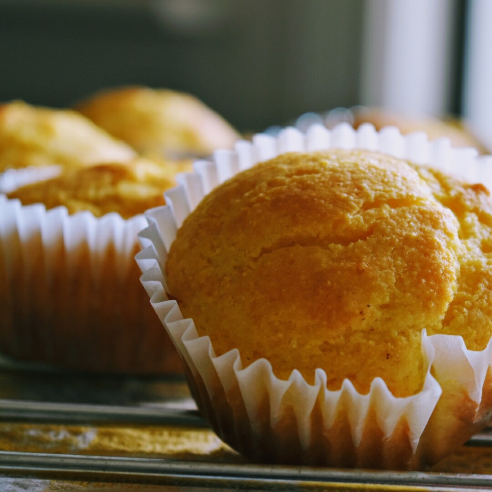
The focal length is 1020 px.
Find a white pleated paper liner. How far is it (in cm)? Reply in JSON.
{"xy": [349, 411], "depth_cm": 16.8}
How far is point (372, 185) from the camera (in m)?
0.18
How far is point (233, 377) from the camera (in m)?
0.17
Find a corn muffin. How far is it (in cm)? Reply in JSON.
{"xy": [346, 265], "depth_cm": 17.1}
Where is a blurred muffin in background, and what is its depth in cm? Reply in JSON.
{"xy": [106, 187], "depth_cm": 23.9}
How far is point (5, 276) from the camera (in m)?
0.23
